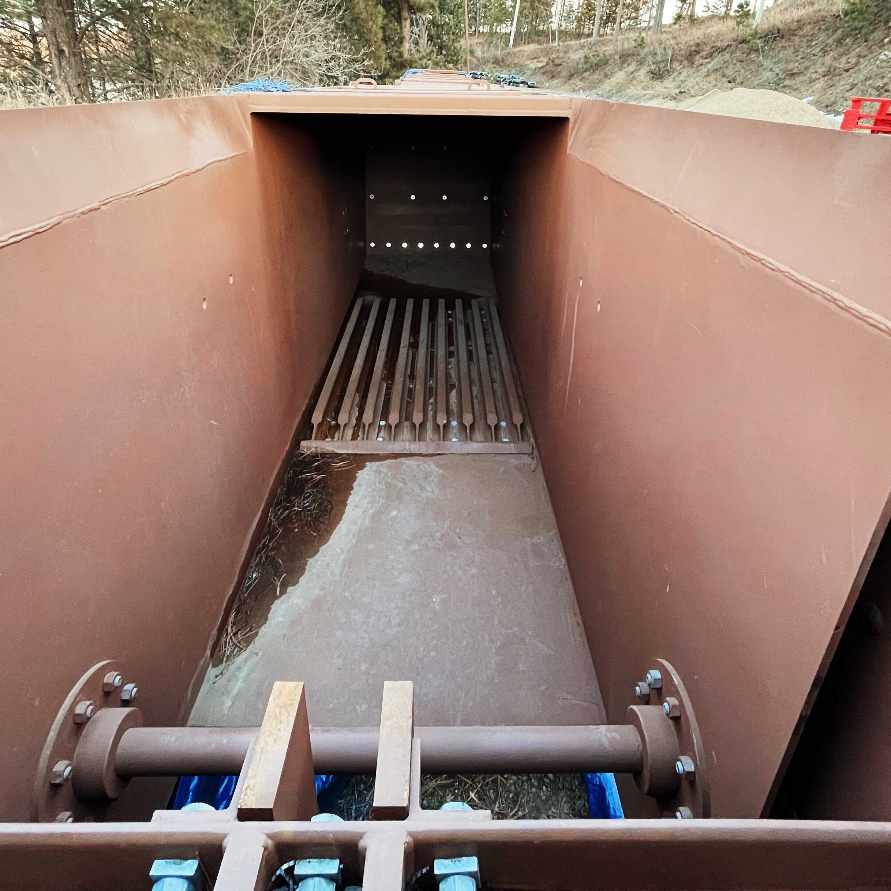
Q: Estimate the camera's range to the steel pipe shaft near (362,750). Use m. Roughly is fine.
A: 1.51
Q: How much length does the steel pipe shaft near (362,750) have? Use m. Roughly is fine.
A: 1.15
